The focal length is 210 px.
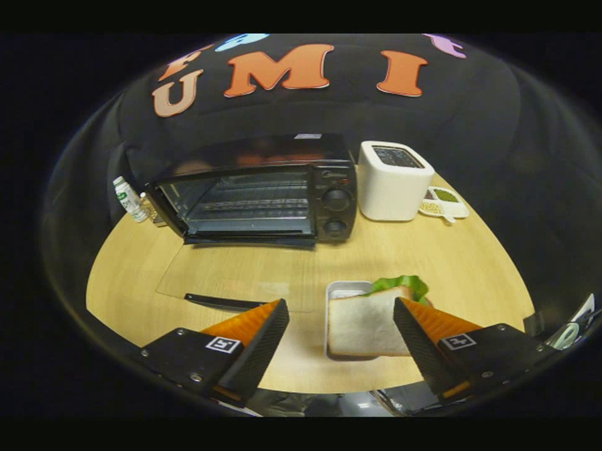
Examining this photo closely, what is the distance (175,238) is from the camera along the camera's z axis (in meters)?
0.442

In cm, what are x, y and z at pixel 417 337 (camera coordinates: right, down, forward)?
(6.0, 7.0, 8.1)

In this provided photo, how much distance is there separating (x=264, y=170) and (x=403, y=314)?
0.811 ft

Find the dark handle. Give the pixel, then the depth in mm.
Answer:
(219, 302), 302 mm

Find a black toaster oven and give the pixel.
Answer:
(259,195)

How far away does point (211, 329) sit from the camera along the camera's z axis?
0.318 ft

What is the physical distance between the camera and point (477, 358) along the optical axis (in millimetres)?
38

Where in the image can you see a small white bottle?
(129, 200)

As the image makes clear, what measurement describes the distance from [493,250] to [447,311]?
0.830 feet

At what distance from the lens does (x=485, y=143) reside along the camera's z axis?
1.703ft

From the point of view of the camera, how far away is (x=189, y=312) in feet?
0.980

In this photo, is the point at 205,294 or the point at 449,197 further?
the point at 449,197

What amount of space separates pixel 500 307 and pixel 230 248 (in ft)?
1.893

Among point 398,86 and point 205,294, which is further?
point 398,86

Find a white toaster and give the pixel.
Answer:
(391, 185)

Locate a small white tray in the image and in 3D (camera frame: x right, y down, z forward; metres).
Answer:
[344, 289], at (0.064, 0.113, 0.295)

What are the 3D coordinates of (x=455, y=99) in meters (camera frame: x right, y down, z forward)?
(0.520, -0.554, 0.442)

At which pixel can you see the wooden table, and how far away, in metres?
[472, 269], 0.308 metres

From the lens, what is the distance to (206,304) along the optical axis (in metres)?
0.305

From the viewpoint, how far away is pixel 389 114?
55.9 centimetres

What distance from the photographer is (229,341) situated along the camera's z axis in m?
0.079

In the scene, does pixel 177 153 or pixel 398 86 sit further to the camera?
pixel 177 153

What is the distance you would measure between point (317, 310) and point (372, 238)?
200mm
